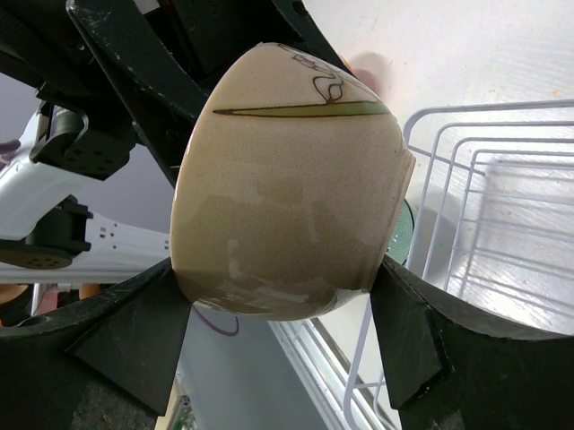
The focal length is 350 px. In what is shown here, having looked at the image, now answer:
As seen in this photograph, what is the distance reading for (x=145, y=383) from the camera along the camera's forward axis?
0.324 ft

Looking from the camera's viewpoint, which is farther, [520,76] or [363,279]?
[520,76]

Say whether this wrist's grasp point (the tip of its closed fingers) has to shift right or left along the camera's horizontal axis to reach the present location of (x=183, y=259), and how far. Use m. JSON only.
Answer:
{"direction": "left", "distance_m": 0.029}

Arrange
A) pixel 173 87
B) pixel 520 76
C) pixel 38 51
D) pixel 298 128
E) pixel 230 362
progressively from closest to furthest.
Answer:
pixel 298 128 < pixel 173 87 < pixel 38 51 < pixel 520 76 < pixel 230 362

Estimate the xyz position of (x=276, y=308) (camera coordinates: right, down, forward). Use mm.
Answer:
(-6, 32, 118)

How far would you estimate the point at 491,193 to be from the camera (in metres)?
0.358

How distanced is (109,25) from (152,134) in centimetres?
4.1

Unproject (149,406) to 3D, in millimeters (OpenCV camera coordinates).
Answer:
(-42, 56, 101)

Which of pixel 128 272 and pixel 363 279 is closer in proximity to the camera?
pixel 363 279

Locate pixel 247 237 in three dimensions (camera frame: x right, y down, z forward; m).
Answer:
(-0.014, 0.007, 0.105)

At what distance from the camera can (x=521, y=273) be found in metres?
0.331

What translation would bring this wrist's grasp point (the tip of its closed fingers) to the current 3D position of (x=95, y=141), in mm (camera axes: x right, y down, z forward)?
(-135, -70, 98)

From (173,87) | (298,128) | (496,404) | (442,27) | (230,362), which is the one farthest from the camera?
(230,362)

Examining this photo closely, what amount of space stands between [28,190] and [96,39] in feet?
0.839

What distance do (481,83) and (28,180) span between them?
0.457 meters

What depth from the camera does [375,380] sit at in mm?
454

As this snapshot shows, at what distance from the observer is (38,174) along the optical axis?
287 millimetres

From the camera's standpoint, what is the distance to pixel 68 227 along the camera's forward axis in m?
0.451

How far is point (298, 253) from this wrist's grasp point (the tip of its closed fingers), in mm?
42

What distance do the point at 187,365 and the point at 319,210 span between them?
39.22 inches

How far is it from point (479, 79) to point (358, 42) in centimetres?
23.3

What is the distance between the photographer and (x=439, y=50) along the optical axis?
0.433 m

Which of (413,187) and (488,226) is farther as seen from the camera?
(413,187)

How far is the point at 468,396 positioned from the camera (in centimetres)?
6.4

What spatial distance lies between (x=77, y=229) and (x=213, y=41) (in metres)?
0.409

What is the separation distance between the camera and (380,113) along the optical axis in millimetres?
109

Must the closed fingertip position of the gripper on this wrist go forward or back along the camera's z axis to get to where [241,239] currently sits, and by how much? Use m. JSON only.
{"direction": "back", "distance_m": 0.044}
